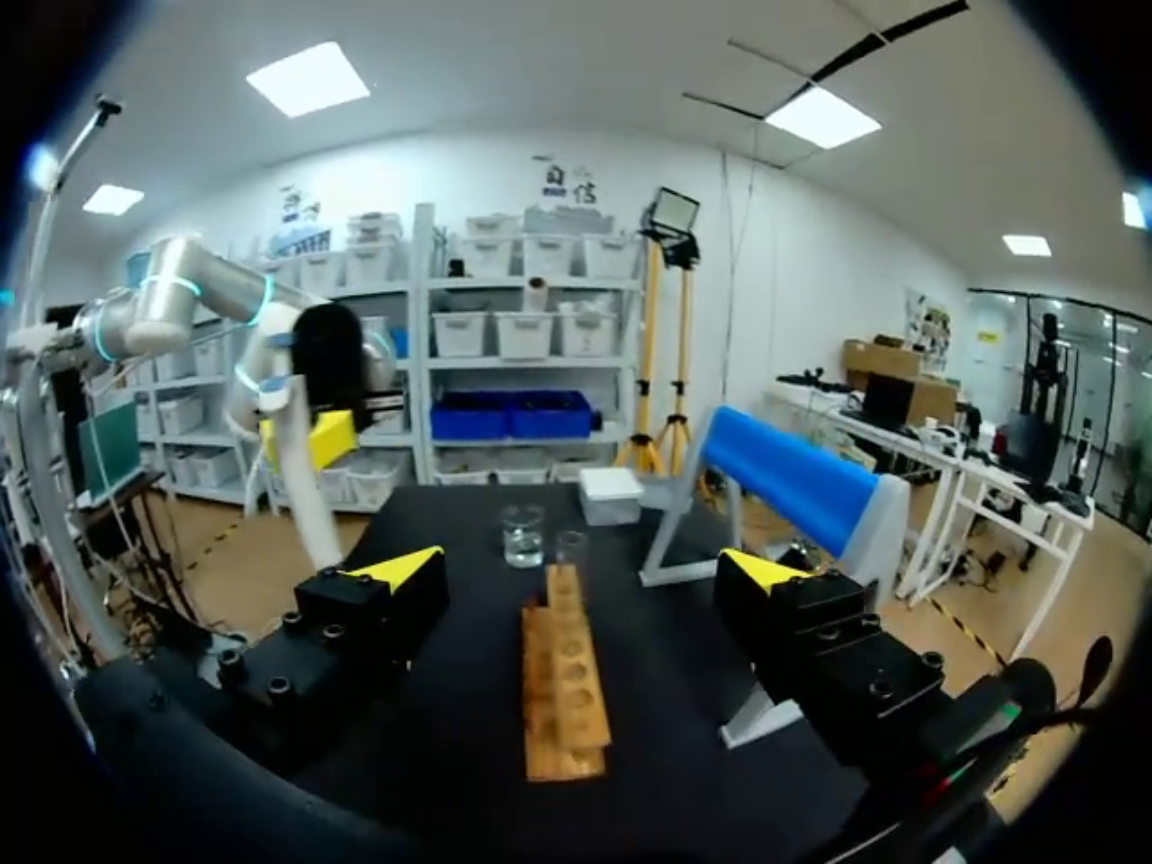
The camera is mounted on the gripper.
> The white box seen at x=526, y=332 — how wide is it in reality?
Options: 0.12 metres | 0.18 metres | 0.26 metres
0.26 metres
